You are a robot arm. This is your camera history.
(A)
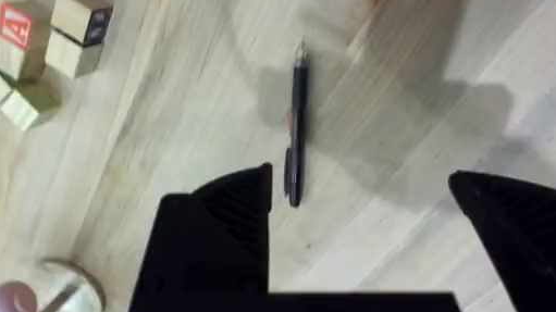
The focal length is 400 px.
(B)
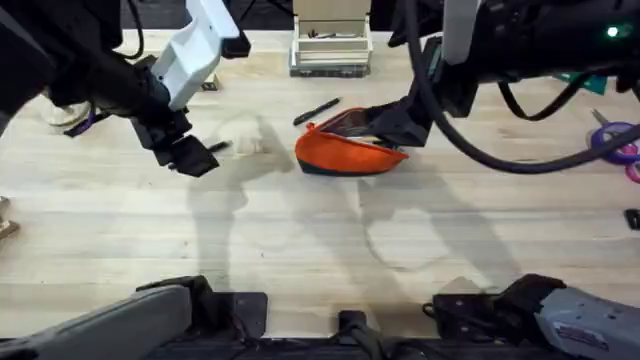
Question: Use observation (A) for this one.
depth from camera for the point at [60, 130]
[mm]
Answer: 385 mm

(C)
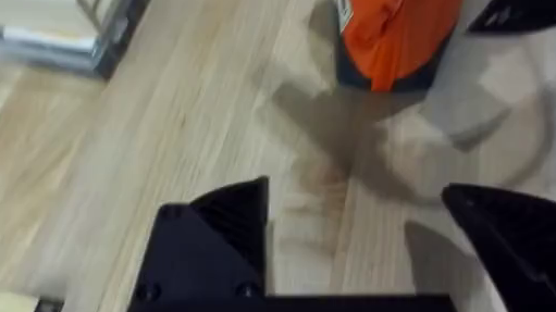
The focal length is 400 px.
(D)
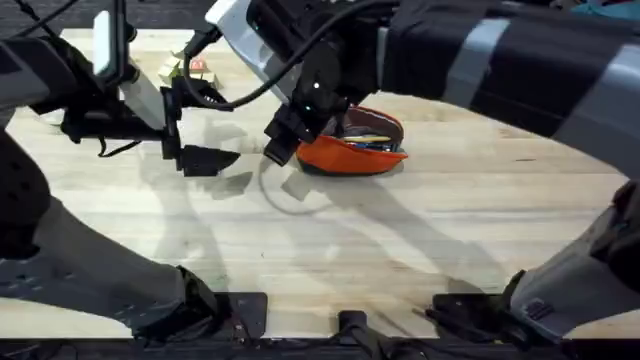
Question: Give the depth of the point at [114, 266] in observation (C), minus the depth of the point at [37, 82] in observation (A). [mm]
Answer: -72 mm

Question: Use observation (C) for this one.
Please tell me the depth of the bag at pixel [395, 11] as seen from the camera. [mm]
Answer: 257 mm

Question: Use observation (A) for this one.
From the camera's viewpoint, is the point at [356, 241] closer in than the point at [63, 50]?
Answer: no

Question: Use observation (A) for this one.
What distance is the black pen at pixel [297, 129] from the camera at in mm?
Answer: 324 mm

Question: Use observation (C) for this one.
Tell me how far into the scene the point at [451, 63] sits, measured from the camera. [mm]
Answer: 336 mm

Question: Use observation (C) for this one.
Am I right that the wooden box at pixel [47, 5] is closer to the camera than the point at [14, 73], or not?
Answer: yes

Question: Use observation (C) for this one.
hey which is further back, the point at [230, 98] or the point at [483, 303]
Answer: the point at [230, 98]

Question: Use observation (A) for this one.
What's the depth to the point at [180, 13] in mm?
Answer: 316 mm

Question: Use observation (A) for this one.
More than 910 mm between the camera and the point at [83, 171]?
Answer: no

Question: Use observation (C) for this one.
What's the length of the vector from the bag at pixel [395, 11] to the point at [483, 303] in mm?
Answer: 199 mm

